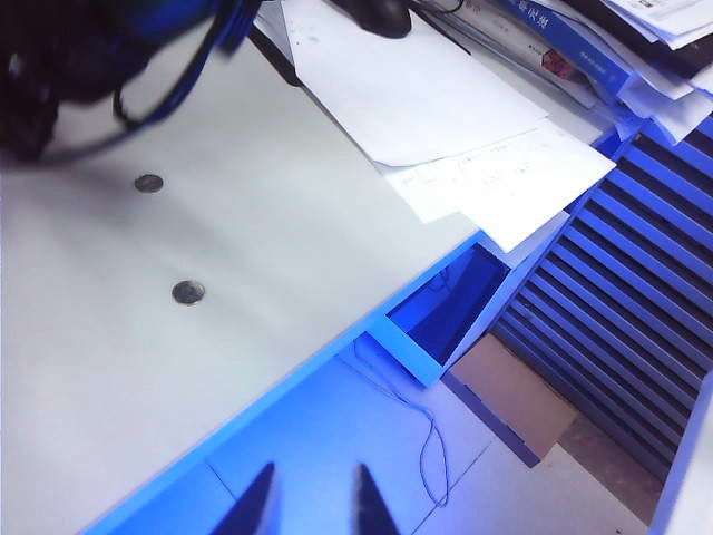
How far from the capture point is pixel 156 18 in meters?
0.23

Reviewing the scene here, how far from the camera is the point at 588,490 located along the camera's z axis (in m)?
1.11

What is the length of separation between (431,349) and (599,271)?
1.230 feet

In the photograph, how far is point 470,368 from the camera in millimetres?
1195

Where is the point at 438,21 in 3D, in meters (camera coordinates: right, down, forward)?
(0.092, -0.315, 0.647)

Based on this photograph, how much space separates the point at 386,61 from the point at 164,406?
1.424ft

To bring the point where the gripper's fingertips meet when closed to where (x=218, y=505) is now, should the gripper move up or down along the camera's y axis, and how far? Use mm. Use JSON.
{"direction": "down", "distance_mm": 402}

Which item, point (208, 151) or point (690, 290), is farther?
point (690, 290)

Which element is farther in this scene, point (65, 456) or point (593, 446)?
point (593, 446)

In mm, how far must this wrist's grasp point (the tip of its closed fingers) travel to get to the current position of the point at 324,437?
1017

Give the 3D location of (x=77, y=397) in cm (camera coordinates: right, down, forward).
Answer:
(-15.0, 6.7, 26.5)

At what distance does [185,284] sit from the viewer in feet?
1.06

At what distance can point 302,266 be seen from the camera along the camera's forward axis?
1.157 feet

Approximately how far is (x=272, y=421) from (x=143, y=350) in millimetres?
821

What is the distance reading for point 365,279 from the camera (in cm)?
35.8

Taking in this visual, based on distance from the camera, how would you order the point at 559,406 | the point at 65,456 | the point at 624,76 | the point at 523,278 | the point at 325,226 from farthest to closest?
the point at 559,406 > the point at 523,278 > the point at 624,76 > the point at 325,226 > the point at 65,456

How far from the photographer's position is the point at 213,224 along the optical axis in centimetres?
35.9

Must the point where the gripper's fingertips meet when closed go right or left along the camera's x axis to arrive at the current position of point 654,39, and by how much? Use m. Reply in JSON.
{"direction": "right", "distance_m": 0.275}

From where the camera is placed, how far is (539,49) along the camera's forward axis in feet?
1.93

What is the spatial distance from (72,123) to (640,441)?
1226 millimetres

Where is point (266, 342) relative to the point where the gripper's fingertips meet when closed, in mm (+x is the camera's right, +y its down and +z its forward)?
(-51, 7, 215)

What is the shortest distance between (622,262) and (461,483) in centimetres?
55.0

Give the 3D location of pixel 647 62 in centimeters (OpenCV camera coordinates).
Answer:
(28.2, -20.6, 50.8)

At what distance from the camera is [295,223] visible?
377 millimetres

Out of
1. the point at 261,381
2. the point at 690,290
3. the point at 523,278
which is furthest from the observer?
the point at 523,278

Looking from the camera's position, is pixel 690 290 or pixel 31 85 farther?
pixel 690 290

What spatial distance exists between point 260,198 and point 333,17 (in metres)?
0.32
